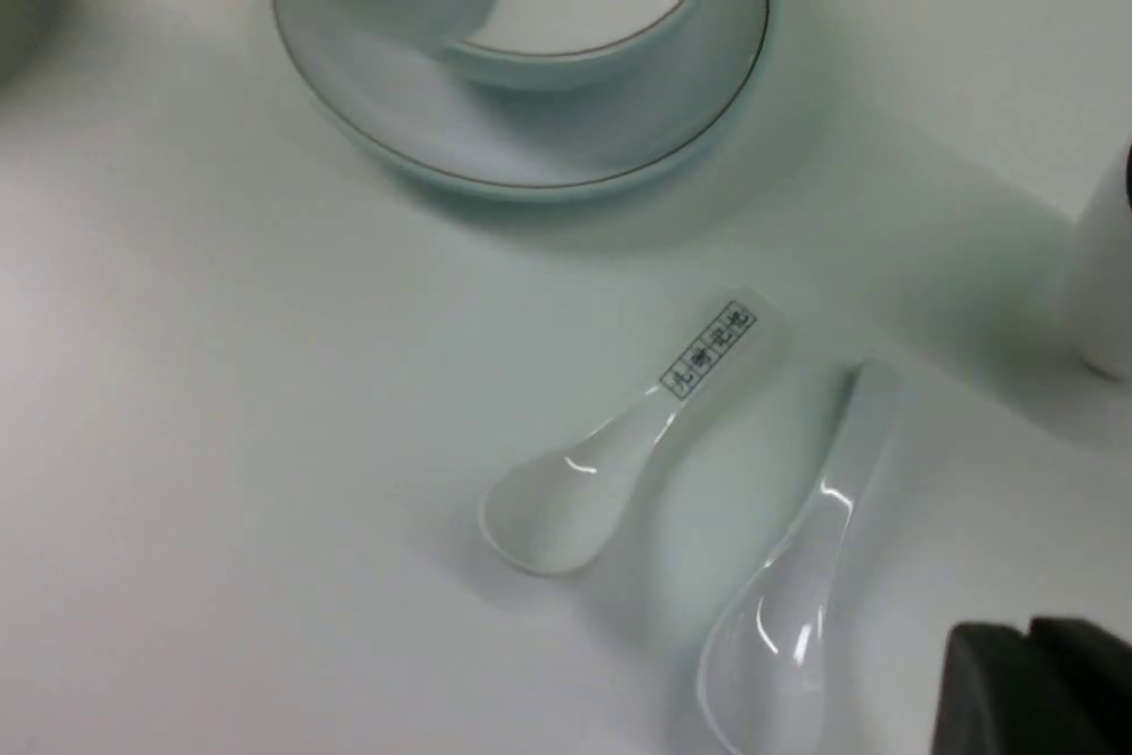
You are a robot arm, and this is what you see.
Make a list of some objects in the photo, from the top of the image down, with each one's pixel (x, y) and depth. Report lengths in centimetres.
1. white plate: [406, 108]; 36.2 cm
2. white ceramic spoon: [554, 512]; 32.0 cm

